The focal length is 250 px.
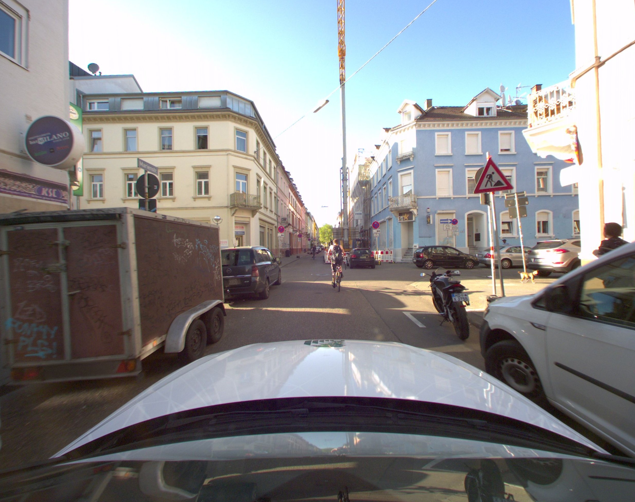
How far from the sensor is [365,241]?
3512 centimetres

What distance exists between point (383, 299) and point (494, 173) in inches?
160

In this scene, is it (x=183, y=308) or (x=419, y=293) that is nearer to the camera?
(x=183, y=308)

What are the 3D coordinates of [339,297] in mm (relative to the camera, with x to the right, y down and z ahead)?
(685, 1354, 7479)

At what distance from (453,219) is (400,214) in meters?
4.17

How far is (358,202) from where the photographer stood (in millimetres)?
35713

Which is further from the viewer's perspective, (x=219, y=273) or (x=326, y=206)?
(x=326, y=206)

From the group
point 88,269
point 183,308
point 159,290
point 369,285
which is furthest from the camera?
point 369,285

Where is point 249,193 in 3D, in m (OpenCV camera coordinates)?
(-5.64, -4.78, 20.85)

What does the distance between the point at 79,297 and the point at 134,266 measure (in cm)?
59

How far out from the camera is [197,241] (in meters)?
4.11

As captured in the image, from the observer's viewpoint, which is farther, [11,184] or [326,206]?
[326,206]

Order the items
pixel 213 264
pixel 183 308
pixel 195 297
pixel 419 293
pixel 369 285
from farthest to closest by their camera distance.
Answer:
pixel 369 285 → pixel 419 293 → pixel 213 264 → pixel 195 297 → pixel 183 308

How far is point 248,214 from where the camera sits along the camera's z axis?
20.8 metres

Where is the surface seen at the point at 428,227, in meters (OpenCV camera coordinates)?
(8.68, -1.86, 19.16)

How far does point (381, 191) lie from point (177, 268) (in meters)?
24.9

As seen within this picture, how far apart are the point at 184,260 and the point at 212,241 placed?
1.06 metres

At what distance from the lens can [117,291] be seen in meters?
2.66

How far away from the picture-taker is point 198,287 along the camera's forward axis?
13.4 feet

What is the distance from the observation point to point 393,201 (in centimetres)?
1965

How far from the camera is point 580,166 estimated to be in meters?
5.45

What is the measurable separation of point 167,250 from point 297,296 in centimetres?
477

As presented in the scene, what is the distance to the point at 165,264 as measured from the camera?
323cm
